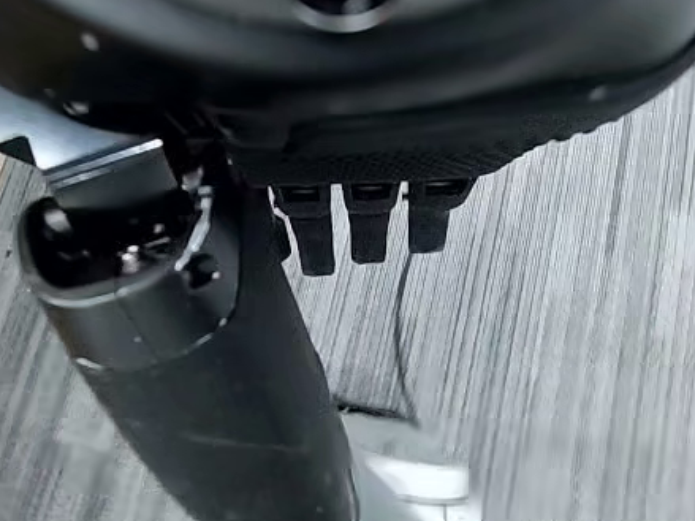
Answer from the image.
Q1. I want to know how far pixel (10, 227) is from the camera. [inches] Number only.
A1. 25.6

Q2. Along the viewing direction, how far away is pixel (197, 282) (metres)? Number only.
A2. 0.068

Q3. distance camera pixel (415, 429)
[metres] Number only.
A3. 0.568

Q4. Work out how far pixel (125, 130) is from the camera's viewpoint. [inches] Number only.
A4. 2.5

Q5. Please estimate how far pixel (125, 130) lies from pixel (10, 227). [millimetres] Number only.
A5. 739

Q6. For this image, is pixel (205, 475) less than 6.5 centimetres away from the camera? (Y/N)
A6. N.

